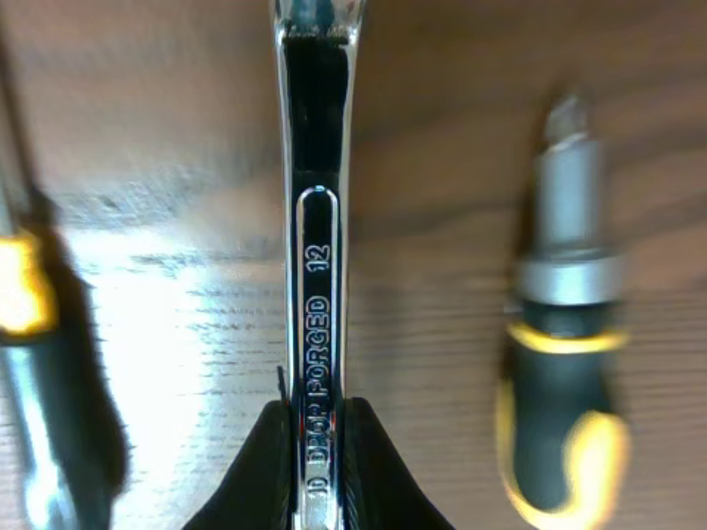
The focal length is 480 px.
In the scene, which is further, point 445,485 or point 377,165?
point 445,485

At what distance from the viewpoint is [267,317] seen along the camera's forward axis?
132 mm

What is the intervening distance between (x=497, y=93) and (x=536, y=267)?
4.3cm

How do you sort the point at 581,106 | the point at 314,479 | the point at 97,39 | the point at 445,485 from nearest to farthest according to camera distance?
the point at 314,479, the point at 97,39, the point at 581,106, the point at 445,485

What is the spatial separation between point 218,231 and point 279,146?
2.7cm

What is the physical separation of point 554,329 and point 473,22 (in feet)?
0.24

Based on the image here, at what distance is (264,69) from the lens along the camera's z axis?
0.11 metres

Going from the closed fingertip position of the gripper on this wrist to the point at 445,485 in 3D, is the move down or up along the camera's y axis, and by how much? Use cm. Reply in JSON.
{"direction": "down", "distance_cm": 4.0}

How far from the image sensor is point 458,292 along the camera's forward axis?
13.7 cm

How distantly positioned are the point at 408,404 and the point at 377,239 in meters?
0.06

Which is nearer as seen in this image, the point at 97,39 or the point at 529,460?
the point at 97,39

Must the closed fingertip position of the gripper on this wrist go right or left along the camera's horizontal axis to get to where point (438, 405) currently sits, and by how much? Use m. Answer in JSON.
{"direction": "right", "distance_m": 0.035}

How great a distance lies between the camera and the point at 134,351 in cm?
13.0

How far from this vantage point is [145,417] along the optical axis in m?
0.14

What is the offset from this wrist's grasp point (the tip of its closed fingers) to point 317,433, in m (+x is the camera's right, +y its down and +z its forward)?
(0.003, -0.007, -0.016)

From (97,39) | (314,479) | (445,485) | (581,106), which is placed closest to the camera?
(314,479)

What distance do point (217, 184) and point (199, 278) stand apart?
26 millimetres

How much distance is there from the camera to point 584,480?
127 millimetres

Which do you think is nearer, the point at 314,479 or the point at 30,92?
the point at 314,479

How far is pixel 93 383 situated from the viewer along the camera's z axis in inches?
5.19

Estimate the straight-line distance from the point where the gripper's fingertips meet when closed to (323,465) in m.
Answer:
0.02

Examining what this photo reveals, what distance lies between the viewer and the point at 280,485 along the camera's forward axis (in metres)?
0.07

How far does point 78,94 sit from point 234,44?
3.8 cm

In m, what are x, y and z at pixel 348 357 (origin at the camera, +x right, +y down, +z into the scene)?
(-0.002, 0.027, 0.140)

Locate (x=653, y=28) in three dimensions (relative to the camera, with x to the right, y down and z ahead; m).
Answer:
(0.070, -0.056, 0.118)

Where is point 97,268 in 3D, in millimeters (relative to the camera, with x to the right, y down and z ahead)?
(-67, 1, 120)

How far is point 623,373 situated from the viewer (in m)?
0.16
